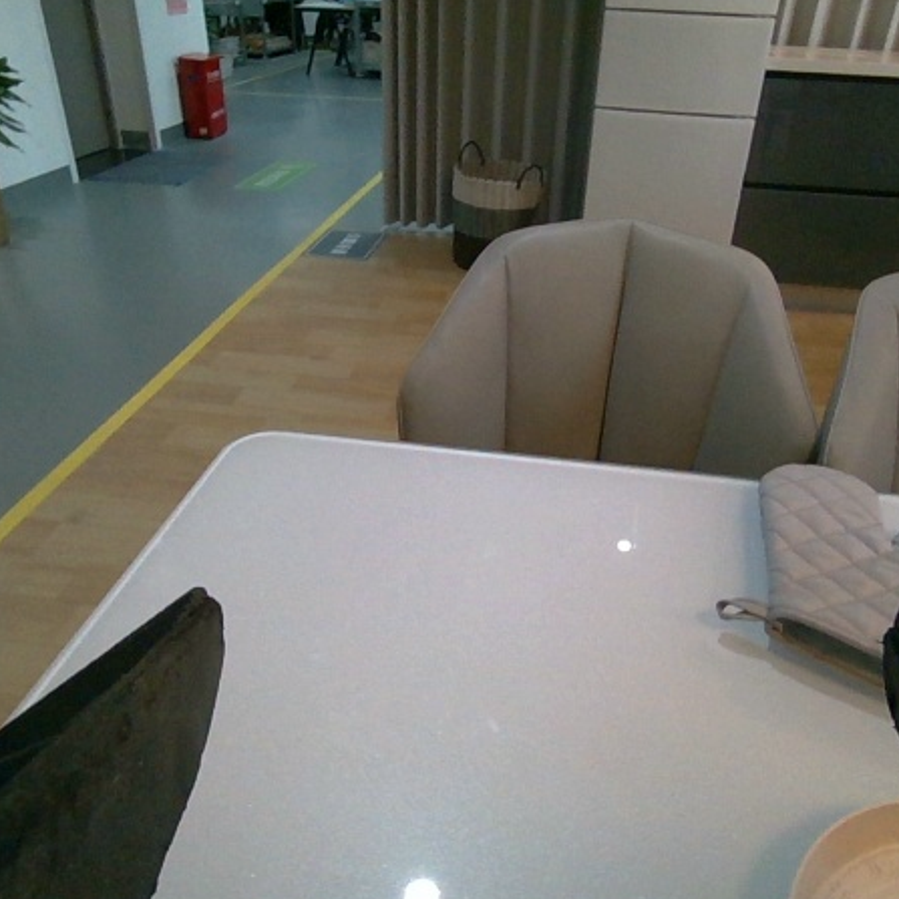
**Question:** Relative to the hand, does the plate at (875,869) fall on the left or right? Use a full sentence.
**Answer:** In this image, the plate at (875,869) sits on the gripper's right.

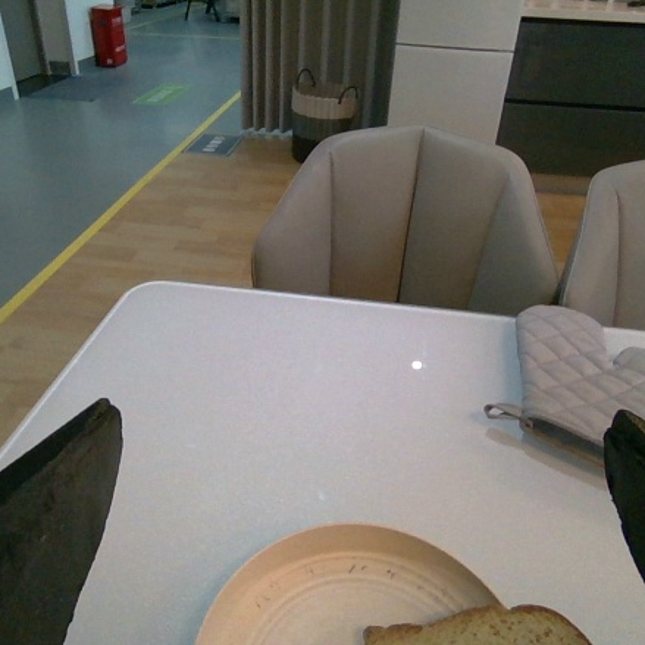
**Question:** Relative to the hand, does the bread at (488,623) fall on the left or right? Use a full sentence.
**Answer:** In this image, the bread at (488,623) sits on the gripper's right.

